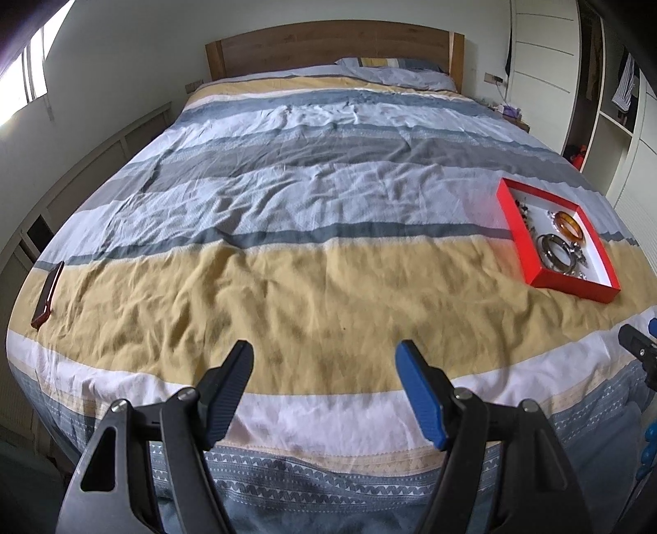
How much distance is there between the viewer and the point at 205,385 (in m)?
0.077

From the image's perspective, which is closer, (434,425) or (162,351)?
(434,425)

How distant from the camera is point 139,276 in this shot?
0.276 m

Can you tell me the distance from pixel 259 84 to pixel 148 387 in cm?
149.9

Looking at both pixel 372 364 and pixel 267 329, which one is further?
pixel 267 329

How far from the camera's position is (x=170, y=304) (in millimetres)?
245

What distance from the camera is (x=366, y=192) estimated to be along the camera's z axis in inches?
13.92

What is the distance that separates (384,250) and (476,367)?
0.518 feet

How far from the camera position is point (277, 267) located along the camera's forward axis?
270 mm

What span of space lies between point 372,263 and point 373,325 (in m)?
0.078

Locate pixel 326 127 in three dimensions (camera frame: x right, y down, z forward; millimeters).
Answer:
(2, -376, 559)

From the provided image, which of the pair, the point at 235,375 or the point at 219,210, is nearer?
the point at 235,375

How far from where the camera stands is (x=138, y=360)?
0.206 meters

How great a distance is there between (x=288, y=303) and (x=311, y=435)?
4.77 inches

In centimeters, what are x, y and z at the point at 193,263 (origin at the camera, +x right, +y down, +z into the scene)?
(-16.0, -1.7, 27.6)

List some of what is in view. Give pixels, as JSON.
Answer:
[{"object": "dark red flat case", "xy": [47, 296]}]

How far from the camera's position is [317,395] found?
18.1 centimetres

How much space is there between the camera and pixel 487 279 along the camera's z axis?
239 mm
